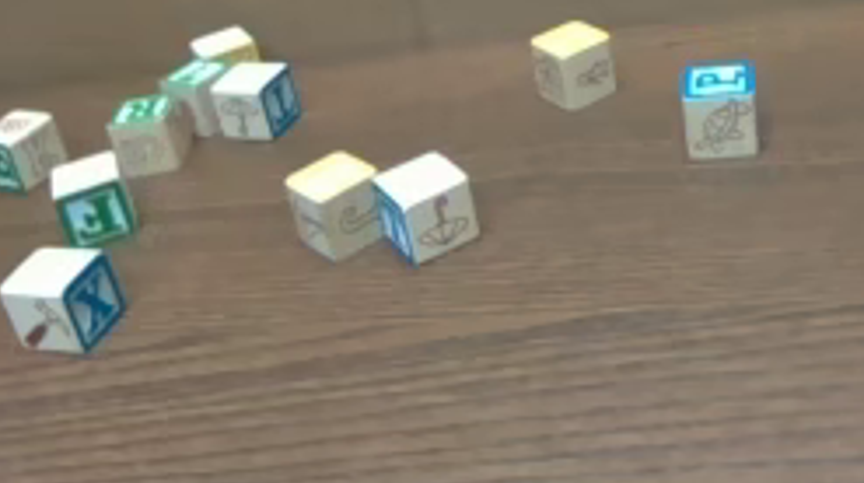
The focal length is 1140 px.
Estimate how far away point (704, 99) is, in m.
0.48
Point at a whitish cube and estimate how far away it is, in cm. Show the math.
Location: (428, 222)
Edges: (405, 165), (447, 250)
Span in the image = √((447 - 405)² + (250 - 165)²) = 95 px
Actual span ≈ 3.8 cm
Depth = focal length × actual span / span in the image = 1140 × 3.8 / 95 = 45.6 cm
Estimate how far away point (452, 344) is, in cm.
40.8
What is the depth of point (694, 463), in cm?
33.7
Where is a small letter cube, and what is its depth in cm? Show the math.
Location: (718, 82)
Edges: (720, 64), (720, 159)
Span in the image = 159 - 64 = 95 px
Actual span ≈ 4.1 cm
Depth = focal length × actual span / span in the image = 1140 × 4.1 / 95 = 49.2 cm
